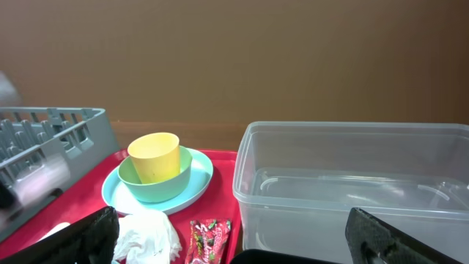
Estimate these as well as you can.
How far forward is the bowl at (158, 191), measured from the fingertips along where the gripper points, in inches?
7.9 in
How far forward is the plate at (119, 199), measured from the fingertips along where the gripper points, in inches?
8.9 in
How far forward is the red snack wrapper, measured from the fingertips along where the gripper points, in inches?
6.1 in
gripper to the plate: go left or go right?
left
In the wrist camera image, what side-to-side and up-down translation aligns the tool tip with the red snack wrapper, in inches?
left: 1.1 in, down: 6.8 in
How far do I need to slide sideways to line up with the bowl at (158, 191), in inches?
left: 4.2 in
